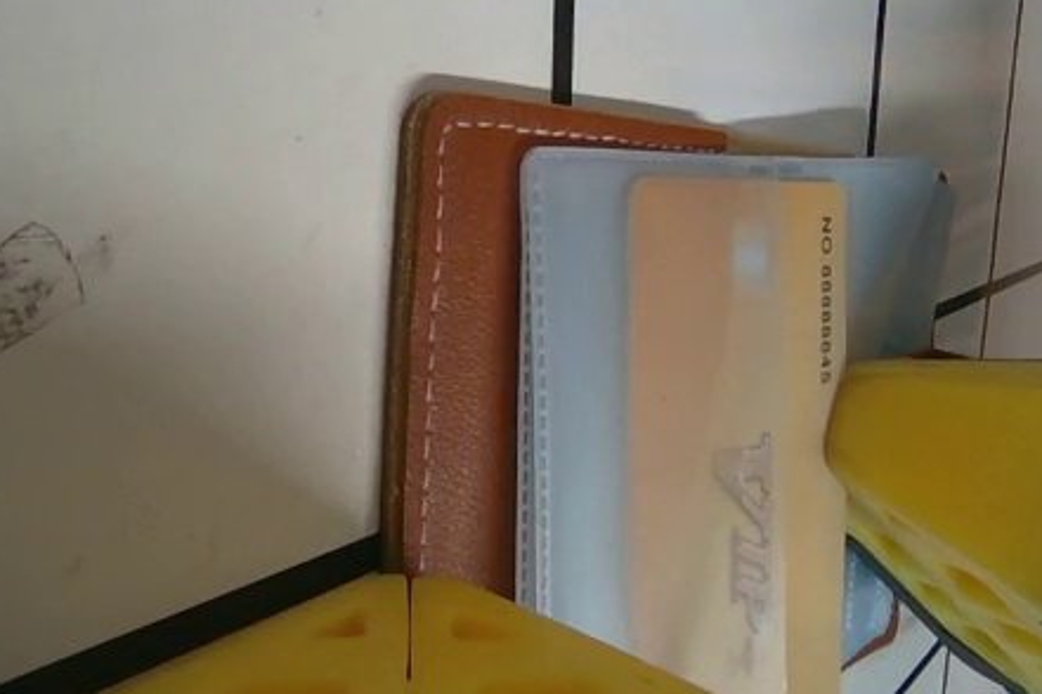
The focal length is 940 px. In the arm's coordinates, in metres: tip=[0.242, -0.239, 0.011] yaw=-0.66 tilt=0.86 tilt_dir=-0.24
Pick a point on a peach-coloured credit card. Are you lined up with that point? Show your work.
Peach-coloured credit card: pixel (736, 260)
Where the gripper would land if it went straight down: (388, 613)
Error right in the picture ≈ 0.050 m
Error up in the picture ≈ 0.034 m
Picture right, in the arm's axes = (cos(yaw), sin(yaw)) = (cos(-0.66), sin(-0.66)) = (0.790, -0.613)
Picture up, in the arm's axes = (-sin(yaw), cos(yaw)) = (0.613, 0.790)
Move = error right × picture right + error up × picture up = 0.050 × (0.790, -0.613) + 0.034 × (0.613, 0.790) = (0.060, -0.004) m
Target = tip + move = (0.242, -0.239) + (0.060, -0.004) = (0.302, -0.243) m
Distance to move = √(0.060² + (-0.004)²) = 0.060 m
Lined up (within 0.02 m)? 0.060 ≥ 0.02, so no
